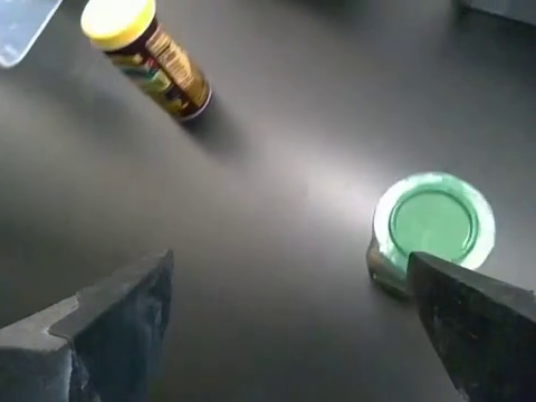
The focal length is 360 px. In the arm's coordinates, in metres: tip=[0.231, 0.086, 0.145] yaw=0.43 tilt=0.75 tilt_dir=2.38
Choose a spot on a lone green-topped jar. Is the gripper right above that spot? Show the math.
Lone green-topped jar: at (433, 225)
Spot straight below the gripper: (348, 298)
Offset right in the picture ≈ 0.045 m
Offset up in the picture ≈ 0.020 m
Picture right, in the arm's axes = (cos(yaw), sin(yaw)) = (cos(0.43), sin(0.43)) = (0.909, 0.417)
Picture up, in the arm's axes = (-sin(yaw), cos(yaw)) = (-0.417, 0.909)
Move = offset right × picture right + offset up × picture up = 0.045 × (0.909, 0.417) + 0.020 × (-0.417, 0.909) = (0.033, 0.037) m
New position = tip + move = (0.231, 0.086) + (0.033, 0.037) = (0.264, 0.123) m
Distance to move = √(0.033² + 0.037²) = 0.050 m
Lined up (within 0.02 m)? 0.050 ≥ 0.02, so no
